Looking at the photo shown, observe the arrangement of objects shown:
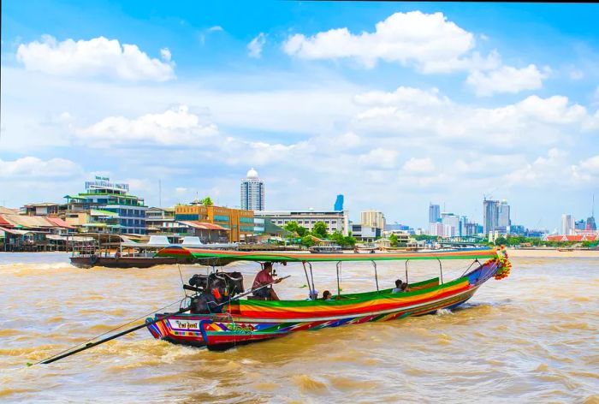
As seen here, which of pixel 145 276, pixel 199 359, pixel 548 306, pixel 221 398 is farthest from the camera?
pixel 145 276

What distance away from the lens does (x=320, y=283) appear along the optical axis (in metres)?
32.1

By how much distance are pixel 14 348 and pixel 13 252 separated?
70.2 metres

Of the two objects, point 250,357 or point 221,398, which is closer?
point 221,398

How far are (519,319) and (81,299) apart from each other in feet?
49.6

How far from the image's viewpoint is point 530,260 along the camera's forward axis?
67.8 meters

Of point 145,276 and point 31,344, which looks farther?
point 145,276

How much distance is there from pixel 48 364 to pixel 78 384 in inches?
68.7

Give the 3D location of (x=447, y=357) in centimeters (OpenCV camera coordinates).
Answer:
(302, 317, 1245)

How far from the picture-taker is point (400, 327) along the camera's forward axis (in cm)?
1539

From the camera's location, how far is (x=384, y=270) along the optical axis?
165ft

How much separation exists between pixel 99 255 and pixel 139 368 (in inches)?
1327

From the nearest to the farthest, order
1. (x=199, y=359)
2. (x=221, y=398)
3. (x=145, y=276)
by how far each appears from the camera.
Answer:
(x=221, y=398)
(x=199, y=359)
(x=145, y=276)

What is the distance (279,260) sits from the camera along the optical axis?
13859 millimetres

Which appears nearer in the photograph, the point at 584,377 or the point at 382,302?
the point at 584,377

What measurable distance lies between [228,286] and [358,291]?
49.7 ft

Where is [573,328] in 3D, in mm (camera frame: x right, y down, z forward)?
(7275, 3348, 16172)

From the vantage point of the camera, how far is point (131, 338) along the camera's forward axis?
1409 cm

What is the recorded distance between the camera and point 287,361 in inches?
466

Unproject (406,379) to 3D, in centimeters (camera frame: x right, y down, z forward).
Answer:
(188, 311, 1067)

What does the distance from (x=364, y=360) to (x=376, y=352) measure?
0.84 meters

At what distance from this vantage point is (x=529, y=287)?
28906 mm

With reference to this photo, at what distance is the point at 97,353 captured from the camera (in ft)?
41.0
